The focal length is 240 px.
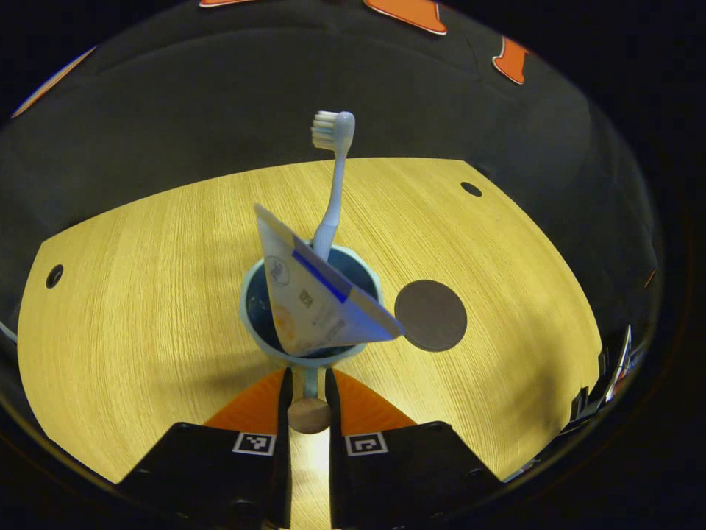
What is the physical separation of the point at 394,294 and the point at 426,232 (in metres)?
0.139

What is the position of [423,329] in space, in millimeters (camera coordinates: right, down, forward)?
(81, 80, 248)

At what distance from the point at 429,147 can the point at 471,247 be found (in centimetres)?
32.0

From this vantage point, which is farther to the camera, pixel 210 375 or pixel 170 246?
pixel 170 246

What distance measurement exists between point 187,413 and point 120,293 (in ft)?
0.651

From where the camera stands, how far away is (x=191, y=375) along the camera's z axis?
16.7cm

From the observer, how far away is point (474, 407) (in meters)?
0.196

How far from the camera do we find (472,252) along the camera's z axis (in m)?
0.341

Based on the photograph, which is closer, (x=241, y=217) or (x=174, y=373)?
(x=174, y=373)

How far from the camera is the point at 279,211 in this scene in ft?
1.050

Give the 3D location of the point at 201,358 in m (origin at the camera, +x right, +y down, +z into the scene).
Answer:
(-0.146, 0.108, 0.181)

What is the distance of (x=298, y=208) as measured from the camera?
329mm

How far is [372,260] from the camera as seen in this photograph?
11.49 inches

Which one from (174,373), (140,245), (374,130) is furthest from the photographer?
(374,130)

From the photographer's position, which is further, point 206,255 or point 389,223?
point 389,223

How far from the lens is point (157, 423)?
11.8cm

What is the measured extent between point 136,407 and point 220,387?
0.114 metres

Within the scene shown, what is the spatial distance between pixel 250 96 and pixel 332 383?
0.412 m

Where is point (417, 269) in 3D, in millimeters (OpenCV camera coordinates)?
(85, 6, 300)

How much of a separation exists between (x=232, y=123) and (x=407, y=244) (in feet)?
1.125

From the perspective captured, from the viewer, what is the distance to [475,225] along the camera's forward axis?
386mm

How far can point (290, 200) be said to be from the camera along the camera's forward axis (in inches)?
13.30

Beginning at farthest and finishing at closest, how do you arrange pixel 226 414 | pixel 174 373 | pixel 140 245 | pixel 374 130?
pixel 374 130 > pixel 140 245 > pixel 174 373 > pixel 226 414
